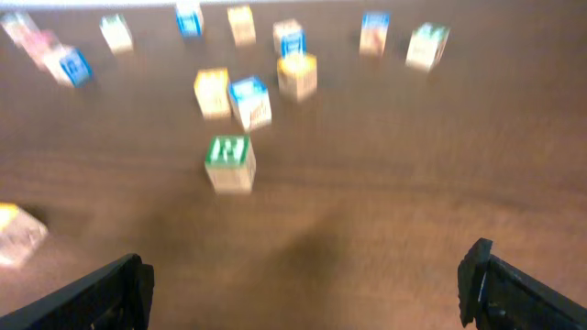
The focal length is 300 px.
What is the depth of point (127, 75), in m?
0.372
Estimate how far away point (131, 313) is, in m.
0.084
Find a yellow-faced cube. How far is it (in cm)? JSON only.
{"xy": [211, 83], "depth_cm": 28.7}
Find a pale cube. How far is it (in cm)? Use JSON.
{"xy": [231, 164], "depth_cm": 21.6}
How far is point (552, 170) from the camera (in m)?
0.227
